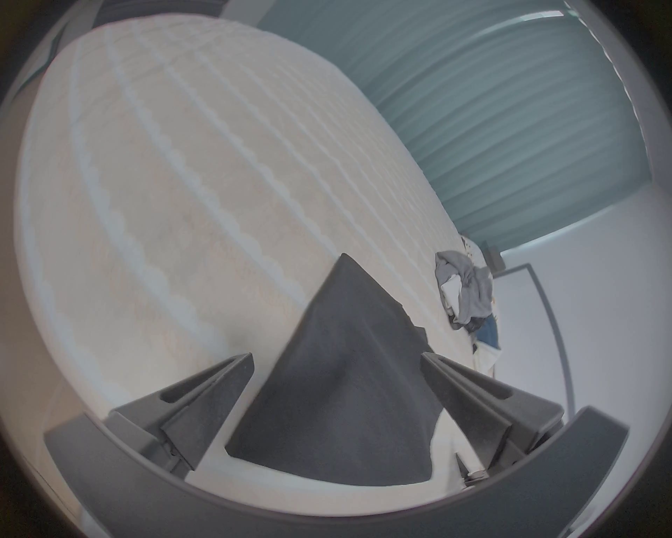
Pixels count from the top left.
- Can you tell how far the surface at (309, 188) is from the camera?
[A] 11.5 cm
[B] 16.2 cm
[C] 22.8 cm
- C
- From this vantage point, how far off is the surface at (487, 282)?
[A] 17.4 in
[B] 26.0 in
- A
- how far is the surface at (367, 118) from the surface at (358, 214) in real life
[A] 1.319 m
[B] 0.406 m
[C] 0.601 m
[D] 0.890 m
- C
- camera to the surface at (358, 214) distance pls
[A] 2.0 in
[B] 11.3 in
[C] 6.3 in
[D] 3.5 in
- B
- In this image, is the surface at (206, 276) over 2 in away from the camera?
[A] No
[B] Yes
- B
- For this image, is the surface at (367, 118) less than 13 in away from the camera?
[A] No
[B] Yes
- A
